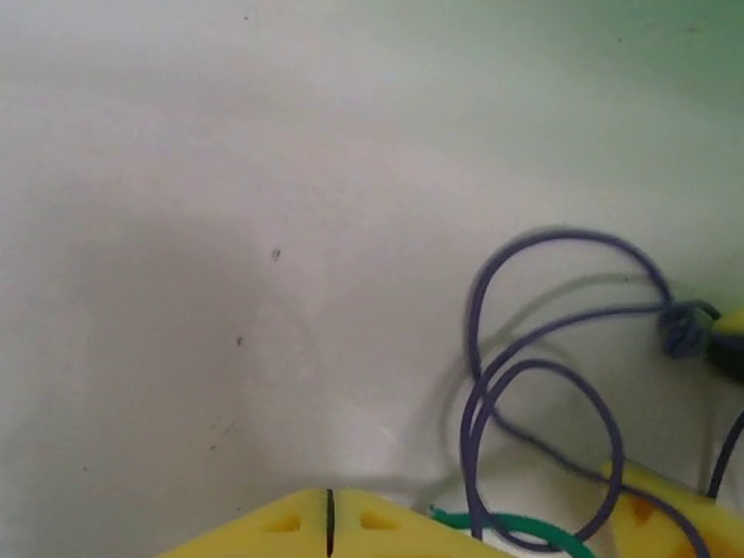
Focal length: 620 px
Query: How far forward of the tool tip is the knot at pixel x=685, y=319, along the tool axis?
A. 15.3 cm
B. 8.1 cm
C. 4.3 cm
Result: C
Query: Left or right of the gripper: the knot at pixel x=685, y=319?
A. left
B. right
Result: B
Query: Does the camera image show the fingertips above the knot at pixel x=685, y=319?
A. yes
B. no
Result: B
